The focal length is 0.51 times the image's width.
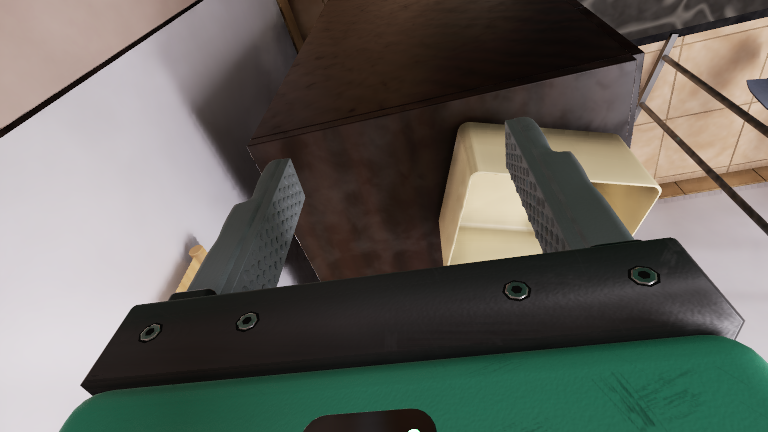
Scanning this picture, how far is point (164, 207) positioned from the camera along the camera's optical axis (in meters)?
0.660

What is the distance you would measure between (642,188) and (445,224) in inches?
8.83

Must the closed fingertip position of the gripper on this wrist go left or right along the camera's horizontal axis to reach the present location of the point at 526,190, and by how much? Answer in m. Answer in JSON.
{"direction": "right", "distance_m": 0.040}

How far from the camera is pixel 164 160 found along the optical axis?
2.226 feet

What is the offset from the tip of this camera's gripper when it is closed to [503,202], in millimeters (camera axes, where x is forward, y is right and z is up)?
(405, 162, -3)

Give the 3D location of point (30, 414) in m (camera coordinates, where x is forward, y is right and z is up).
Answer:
(0.419, -0.366, -0.205)

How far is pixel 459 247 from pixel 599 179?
20.5 centimetres

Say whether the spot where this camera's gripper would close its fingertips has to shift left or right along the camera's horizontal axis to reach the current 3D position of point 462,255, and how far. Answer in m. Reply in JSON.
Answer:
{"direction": "right", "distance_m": 0.101}

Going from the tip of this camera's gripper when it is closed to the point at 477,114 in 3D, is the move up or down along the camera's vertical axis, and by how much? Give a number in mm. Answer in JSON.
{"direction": "up", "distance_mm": 99}

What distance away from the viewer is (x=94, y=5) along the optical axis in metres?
0.586

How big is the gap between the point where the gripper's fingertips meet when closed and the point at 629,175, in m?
0.359

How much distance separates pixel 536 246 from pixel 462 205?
0.647ft

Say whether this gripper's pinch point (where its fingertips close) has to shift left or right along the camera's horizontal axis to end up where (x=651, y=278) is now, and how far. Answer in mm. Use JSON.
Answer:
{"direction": "right", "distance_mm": 38}

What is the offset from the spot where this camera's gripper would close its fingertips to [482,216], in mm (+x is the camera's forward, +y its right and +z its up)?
(423, 137, -23)

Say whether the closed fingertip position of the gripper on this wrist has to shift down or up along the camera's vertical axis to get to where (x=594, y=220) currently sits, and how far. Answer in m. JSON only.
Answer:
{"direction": "down", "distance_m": 0.023}

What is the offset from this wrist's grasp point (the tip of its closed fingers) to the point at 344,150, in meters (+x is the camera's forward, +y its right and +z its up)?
(0.361, -0.057, 0.063)

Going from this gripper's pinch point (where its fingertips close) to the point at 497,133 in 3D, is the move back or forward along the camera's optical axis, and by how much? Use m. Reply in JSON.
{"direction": "forward", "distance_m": 0.306}

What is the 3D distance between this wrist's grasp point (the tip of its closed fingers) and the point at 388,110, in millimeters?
352

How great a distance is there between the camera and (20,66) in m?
0.467

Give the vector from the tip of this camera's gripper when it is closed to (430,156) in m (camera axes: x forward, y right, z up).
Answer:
(0.363, 0.055, 0.055)
